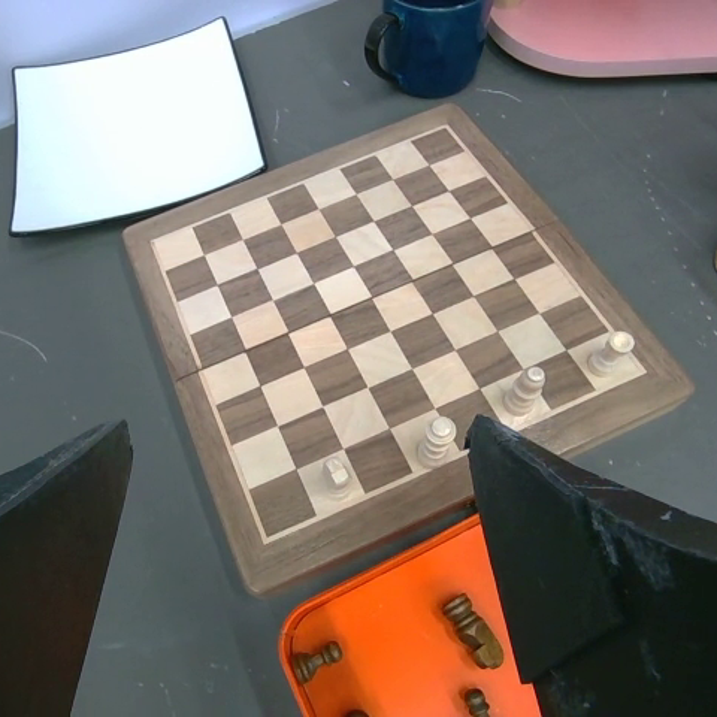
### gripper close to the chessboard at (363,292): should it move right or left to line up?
right

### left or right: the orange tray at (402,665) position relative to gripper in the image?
right

